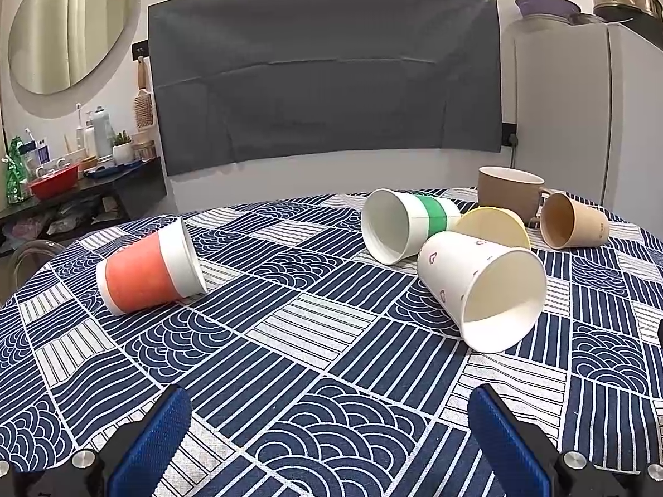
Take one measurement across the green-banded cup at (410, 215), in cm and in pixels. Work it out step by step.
Physical size ≈ 6.6 cm
Endpoints: (405, 259), (414, 192)
Size in the image = √((414 − 405)² + (259 − 192)²) = 68 px
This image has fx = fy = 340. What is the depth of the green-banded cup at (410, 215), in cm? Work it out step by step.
Depth = focal length × physical size ÷ size in the image = 340 × 6.6 ÷ 68 = 33.0 cm
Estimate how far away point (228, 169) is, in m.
1.031
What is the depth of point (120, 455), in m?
0.068
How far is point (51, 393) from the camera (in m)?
0.191
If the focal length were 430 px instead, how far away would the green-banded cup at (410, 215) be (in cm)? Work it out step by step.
Depth = focal length × physical size ÷ size in the image = 430 × 6.6 ÷ 68 = 41.7 cm
